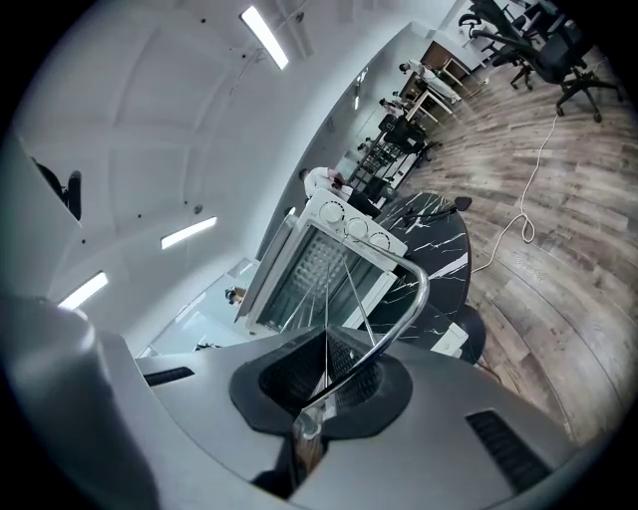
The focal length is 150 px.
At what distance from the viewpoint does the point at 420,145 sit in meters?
1.979

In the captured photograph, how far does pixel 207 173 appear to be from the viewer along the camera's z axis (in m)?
2.413

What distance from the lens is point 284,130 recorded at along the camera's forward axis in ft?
8.642

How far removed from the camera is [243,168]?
9.586ft

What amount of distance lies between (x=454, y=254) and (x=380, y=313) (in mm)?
200

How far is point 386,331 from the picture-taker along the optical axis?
27.7 centimetres

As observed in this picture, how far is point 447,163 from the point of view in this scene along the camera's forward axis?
1.521 meters

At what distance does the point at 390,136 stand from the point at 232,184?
3415mm

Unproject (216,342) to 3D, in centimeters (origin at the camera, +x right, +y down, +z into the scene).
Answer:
(-199.9, 161.0, 217.9)

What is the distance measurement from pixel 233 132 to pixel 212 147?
20.33 inches

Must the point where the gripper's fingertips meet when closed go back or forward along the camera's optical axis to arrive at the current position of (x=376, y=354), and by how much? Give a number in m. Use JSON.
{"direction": "back", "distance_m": 0.046}

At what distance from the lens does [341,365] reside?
0.271 feet

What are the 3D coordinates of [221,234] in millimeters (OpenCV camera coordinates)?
(-2738, -531, 3494)

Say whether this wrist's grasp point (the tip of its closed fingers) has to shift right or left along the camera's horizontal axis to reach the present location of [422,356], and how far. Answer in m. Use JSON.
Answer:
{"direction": "right", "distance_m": 0.056}

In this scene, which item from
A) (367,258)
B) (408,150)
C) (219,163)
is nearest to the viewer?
(367,258)

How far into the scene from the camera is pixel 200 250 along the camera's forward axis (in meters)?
3.024

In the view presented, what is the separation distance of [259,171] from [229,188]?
2.704 feet

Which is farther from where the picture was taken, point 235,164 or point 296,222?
point 235,164

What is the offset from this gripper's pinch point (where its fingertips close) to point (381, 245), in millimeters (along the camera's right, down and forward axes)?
(125, -72, 200)

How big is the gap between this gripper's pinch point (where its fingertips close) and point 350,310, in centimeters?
31.8

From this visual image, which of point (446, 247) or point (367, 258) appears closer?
point (446, 247)

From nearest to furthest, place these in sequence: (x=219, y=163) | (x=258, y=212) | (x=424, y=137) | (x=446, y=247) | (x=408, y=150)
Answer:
(x=446, y=247) → (x=424, y=137) → (x=408, y=150) → (x=219, y=163) → (x=258, y=212)

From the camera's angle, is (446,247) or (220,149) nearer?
(446,247)

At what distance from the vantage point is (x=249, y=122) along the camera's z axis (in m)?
2.273

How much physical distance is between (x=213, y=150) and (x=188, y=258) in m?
2.341

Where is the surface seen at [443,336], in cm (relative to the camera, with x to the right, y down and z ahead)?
(16.6, 11.5, 16.5)

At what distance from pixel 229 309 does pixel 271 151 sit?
350.4 centimetres
